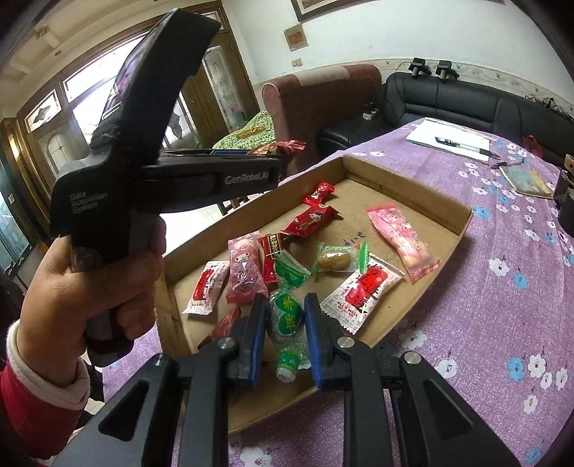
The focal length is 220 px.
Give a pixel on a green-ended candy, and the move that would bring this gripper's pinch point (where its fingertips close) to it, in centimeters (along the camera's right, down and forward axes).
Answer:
[335, 259], offset (4.3, -2.1, 6.3)

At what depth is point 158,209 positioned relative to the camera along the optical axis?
77mm

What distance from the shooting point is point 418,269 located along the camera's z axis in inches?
6.69

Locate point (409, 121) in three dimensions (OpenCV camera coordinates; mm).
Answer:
(794, -770, 1095)

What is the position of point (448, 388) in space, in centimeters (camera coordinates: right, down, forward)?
(5.2, 4.7, 4.4)

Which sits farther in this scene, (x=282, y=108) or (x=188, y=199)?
(x=282, y=108)

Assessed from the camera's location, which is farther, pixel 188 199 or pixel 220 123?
pixel 220 123

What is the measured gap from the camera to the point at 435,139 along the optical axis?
13.80 inches

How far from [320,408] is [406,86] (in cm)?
162.5

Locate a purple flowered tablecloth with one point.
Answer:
(502, 323)

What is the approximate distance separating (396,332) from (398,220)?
0.357 ft

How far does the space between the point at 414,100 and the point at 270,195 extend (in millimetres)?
1402

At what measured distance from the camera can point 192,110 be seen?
7.801 feet

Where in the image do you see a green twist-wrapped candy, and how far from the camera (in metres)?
(285, 313), 0.105 metres

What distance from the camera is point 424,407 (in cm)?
4.1

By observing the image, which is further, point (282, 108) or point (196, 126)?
point (196, 126)

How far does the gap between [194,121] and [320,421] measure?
10.502 ft

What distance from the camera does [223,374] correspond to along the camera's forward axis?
6.3 centimetres

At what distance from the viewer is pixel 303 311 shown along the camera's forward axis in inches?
4.29

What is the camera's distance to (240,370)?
0.07m
